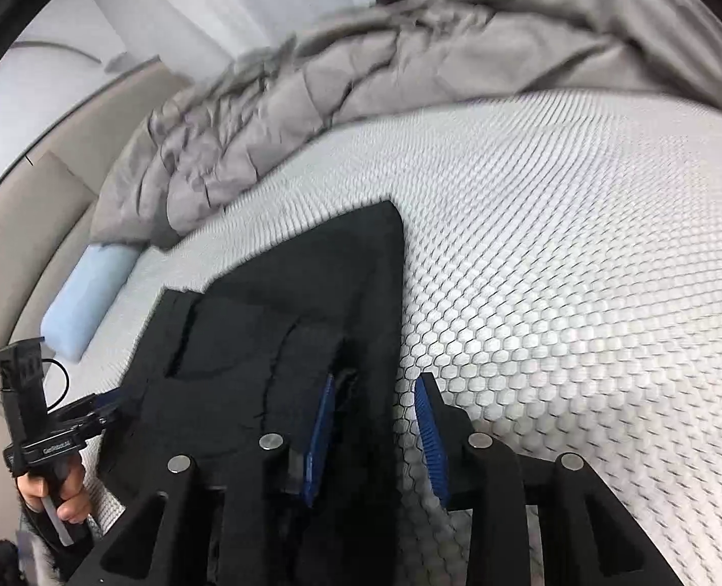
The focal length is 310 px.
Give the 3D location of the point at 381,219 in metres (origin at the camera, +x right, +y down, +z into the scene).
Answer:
(0.016, -0.058, 0.245)

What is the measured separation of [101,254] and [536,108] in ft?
3.711

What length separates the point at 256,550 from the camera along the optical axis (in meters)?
0.042

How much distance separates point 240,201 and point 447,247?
1.519 ft

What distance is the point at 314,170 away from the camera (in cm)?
44.1

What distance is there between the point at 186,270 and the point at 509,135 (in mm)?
517

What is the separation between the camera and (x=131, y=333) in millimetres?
481

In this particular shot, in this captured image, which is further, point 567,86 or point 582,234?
point 567,86

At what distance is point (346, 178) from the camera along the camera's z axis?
1.201ft

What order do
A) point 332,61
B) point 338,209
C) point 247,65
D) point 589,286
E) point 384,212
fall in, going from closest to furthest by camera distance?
1. point 589,286
2. point 384,212
3. point 338,209
4. point 332,61
5. point 247,65

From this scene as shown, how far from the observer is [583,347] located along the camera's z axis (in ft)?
0.409

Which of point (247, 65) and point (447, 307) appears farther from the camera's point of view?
point (247, 65)

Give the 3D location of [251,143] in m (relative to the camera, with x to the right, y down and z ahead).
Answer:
(-0.219, -0.302, 0.556)

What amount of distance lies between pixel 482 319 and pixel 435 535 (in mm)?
115

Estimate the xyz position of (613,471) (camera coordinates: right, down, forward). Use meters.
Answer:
(0.105, 0.073, 0.083)

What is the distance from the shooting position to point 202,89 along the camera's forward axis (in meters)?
0.680

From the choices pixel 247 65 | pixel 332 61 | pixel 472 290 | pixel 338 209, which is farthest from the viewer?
pixel 247 65

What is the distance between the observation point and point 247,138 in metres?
0.565

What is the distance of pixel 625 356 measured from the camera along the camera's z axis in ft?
0.356

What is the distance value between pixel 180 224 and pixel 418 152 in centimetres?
53.8

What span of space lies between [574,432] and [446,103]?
427mm

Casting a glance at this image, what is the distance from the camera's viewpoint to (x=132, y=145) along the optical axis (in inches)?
29.05

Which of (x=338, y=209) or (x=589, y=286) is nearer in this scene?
(x=589, y=286)
